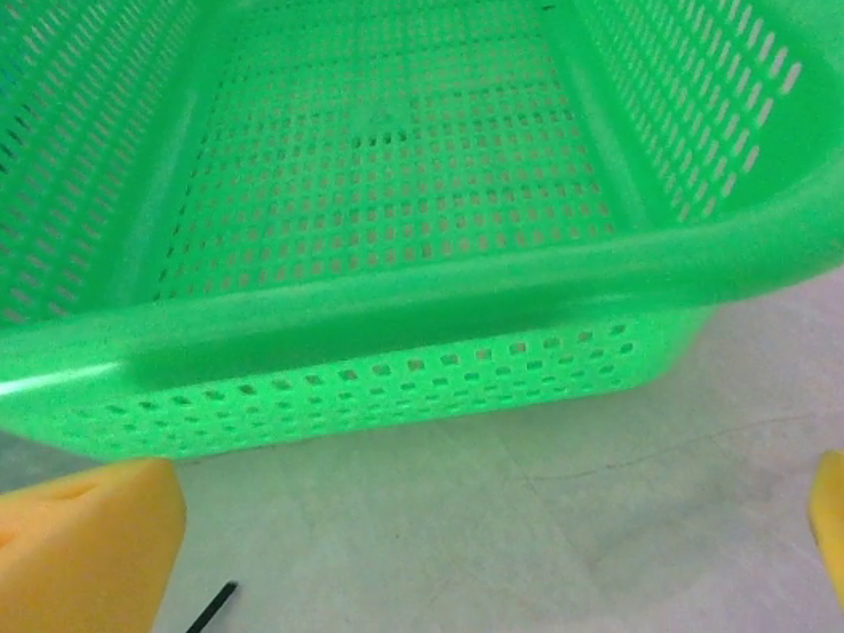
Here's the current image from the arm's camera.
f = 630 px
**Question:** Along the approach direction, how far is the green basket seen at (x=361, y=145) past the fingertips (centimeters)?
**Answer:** 19.9 cm ahead.

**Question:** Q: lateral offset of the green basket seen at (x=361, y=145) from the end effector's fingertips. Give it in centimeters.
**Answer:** Around 5.6 cm left.

